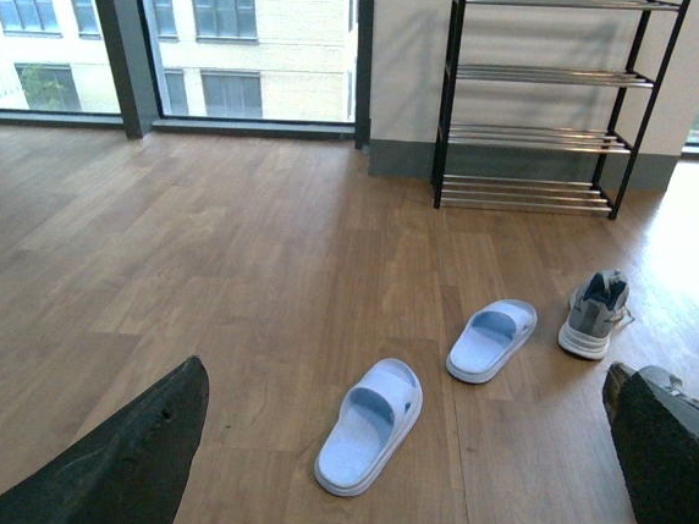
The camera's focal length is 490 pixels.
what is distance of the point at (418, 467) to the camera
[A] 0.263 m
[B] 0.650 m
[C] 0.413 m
B
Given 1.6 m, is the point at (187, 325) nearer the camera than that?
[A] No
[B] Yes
B
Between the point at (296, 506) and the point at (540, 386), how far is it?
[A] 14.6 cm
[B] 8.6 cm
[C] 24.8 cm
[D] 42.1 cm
D
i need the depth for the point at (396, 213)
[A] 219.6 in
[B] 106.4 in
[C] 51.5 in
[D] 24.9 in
C
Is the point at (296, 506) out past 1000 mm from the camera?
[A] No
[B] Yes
A
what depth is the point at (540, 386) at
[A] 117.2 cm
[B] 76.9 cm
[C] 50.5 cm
B
